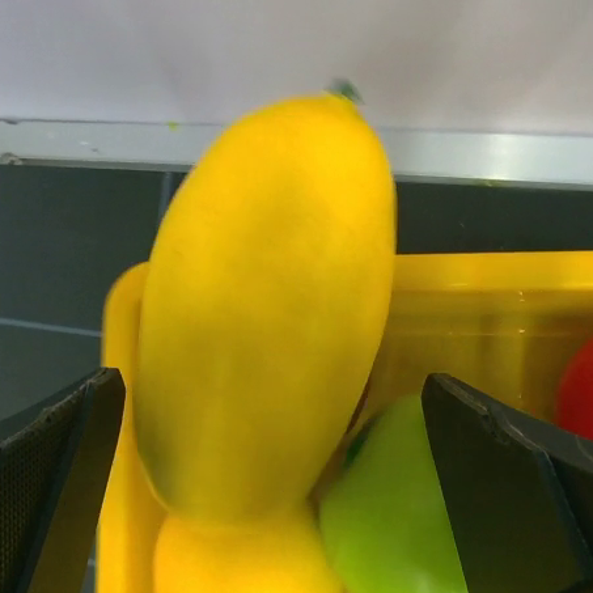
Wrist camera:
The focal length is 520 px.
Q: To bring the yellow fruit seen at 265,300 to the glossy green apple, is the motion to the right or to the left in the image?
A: right
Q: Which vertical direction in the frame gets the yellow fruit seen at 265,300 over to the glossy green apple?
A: down
